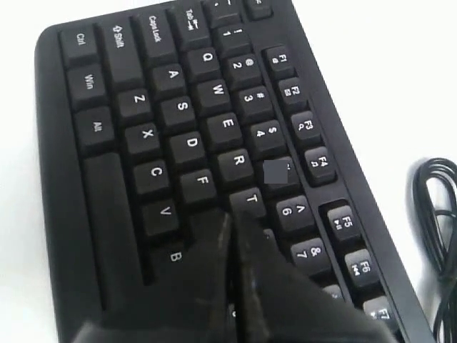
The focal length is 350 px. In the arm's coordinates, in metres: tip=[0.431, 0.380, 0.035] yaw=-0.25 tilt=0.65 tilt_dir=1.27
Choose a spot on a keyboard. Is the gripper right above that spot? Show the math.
Keyboard: at (183, 110)
Spot straight below the gripper: (227, 257)
Gap right in the picture ≈ -0.022 m
Gap up in the picture ≈ 0.067 m
Picture right, in the arm's axes = (cos(yaw), sin(yaw)) = (cos(-0.25), sin(-0.25)) = (0.969, -0.247)
Picture up, in the arm's axes = (-sin(yaw), cos(yaw)) = (0.247, 0.969)
Move = gap right × picture right + gap up × picture up = -0.022 × (0.969, -0.247) + 0.067 × (0.247, 0.969) = (-0.005, 0.070) m
New position = tip + move = (0.431, 0.380) + (-0.005, 0.070) = (0.426, 0.450) m
Distance to move = √((-0.005)² + 0.070²) = 0.070 m
Lined up (within 0.02 m)? 0.070 ≥ 0.02, so no
